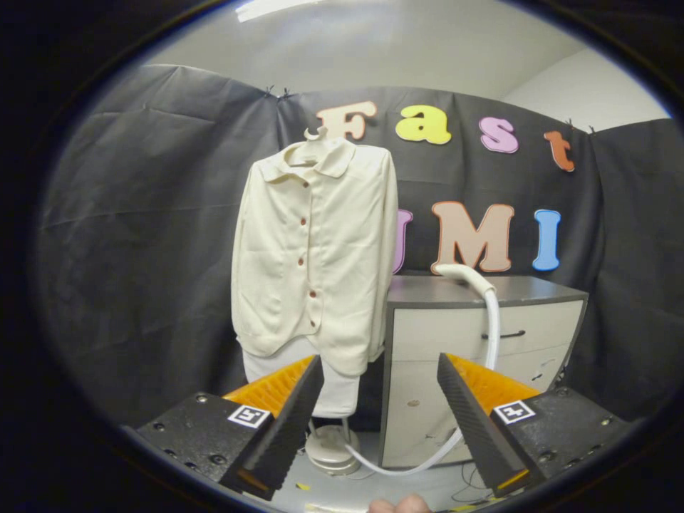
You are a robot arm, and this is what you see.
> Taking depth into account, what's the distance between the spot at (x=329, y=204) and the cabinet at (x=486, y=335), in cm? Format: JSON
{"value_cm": 47.9}
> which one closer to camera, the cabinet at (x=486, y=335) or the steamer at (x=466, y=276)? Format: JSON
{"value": "cabinet"}
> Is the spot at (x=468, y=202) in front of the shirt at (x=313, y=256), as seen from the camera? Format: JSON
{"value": false}
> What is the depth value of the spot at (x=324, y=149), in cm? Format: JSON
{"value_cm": 54.4}
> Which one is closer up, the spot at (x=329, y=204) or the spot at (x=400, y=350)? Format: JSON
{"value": "spot at (x=400, y=350)"}
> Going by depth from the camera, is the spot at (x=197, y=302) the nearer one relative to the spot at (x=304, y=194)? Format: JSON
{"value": false}
